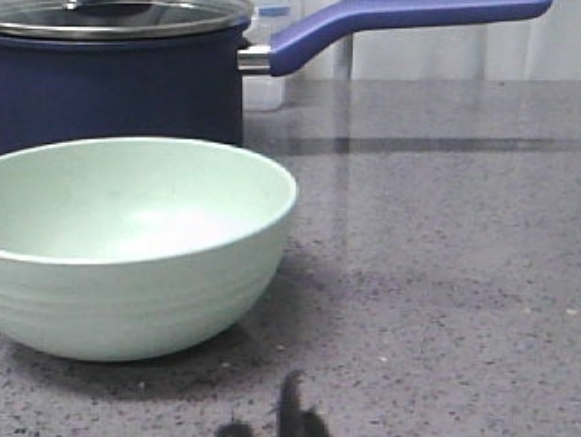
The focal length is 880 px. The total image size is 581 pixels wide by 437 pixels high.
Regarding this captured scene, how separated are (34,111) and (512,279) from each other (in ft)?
0.838

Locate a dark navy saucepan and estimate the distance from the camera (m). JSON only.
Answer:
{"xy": [104, 74], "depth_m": 0.448}

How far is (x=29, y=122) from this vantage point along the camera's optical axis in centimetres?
46.3

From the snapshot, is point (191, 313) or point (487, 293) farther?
point (487, 293)

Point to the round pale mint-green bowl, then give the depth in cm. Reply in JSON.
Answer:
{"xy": [111, 243], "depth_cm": 38.4}

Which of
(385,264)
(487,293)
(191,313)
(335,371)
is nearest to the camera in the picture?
(191,313)

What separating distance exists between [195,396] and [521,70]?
1.786 feet

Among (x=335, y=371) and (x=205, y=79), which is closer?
(x=335, y=371)

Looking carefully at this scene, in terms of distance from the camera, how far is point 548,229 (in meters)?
0.443

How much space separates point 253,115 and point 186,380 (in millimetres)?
367

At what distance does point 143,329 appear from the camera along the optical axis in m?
0.282

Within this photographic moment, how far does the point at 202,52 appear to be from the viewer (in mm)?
472

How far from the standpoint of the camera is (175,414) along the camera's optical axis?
0.288m

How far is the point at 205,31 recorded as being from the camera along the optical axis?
1.547ft

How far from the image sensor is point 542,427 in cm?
28.4

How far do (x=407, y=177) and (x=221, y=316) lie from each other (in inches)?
9.65

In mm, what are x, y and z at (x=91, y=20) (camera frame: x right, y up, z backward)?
(-103, 102, -455)

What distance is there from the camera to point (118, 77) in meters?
0.450

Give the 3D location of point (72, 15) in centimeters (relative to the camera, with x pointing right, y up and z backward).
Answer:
(-11.5, 10.6, -46.1)
